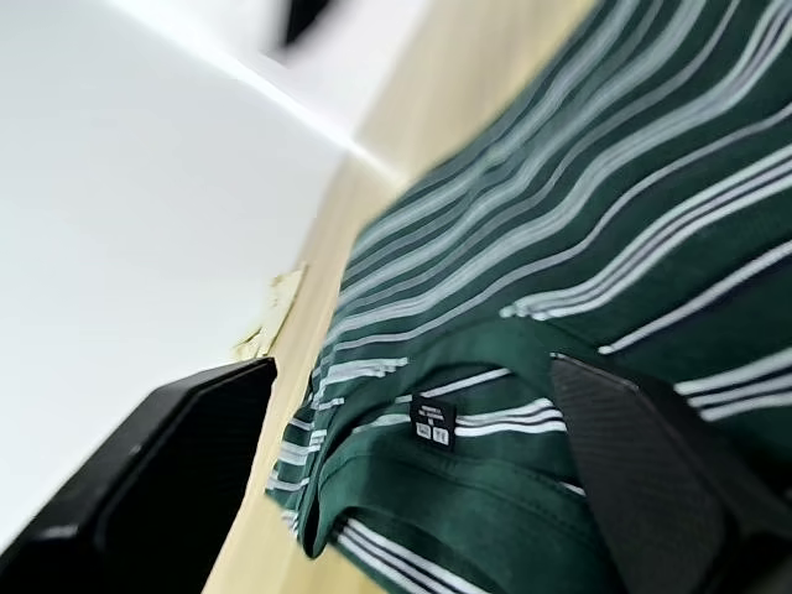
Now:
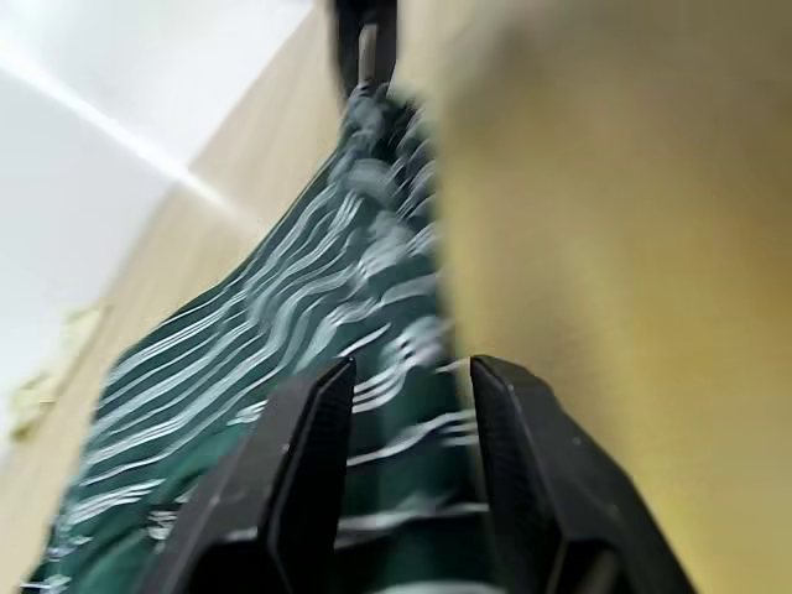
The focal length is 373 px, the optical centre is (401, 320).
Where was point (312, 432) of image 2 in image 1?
on the gripper
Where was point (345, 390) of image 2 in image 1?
on the gripper
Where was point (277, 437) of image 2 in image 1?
on the gripper
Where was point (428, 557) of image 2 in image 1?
moved
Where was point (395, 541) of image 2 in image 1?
moved
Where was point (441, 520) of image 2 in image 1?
moved
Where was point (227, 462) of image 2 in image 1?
on the gripper
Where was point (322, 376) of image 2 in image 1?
on the gripper
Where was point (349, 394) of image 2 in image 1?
on the gripper
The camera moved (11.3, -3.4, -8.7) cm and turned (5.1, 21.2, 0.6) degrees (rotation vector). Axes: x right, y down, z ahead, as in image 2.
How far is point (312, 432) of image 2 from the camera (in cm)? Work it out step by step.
Match in image 1: it moves with the camera, so can't triangulate
Depth ~ 6.9 cm
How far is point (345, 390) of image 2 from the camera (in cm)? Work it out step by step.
Match in image 1: it moves with the camera, so can't triangulate
Depth ~ 8.7 cm
